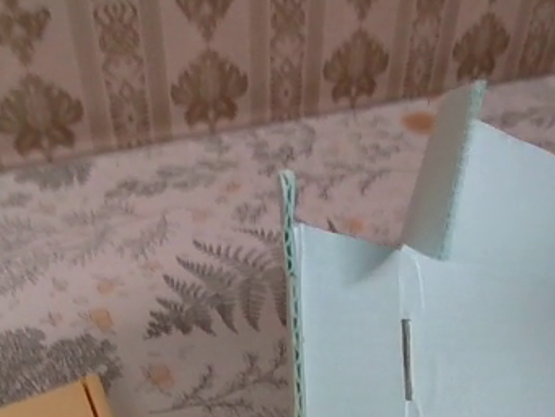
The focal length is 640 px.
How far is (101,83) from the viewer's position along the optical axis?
1.709 feet

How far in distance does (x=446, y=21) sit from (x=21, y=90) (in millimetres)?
383

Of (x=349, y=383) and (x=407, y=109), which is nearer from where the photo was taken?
(x=349, y=383)

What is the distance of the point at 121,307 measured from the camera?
0.381 metres

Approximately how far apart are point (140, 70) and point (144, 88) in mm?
15

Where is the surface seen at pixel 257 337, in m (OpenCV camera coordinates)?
(-0.011, 0.075, 0.362)

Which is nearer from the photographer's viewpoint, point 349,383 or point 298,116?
point 349,383

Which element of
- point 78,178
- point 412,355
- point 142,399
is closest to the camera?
point 412,355

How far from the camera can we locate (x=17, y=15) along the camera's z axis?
1.542 feet

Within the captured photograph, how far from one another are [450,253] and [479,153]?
28mm

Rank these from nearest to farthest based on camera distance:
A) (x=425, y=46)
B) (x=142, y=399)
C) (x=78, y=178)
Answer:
1. (x=142, y=399)
2. (x=78, y=178)
3. (x=425, y=46)

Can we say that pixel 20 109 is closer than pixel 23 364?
No

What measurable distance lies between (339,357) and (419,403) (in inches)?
1.46

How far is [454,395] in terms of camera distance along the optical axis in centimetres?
16.5

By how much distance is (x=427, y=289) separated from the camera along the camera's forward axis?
16.7 centimetres

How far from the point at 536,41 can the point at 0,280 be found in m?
0.565

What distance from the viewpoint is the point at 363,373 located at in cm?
13.9

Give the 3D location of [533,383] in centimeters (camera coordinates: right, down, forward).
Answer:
(8.0, 5.5, 19.1)

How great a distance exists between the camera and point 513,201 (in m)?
0.187

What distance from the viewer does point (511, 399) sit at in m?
0.182

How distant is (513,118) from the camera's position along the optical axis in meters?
0.582

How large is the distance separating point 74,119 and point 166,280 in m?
0.199

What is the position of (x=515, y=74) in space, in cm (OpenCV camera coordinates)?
(25.4, -14.2, 68.6)
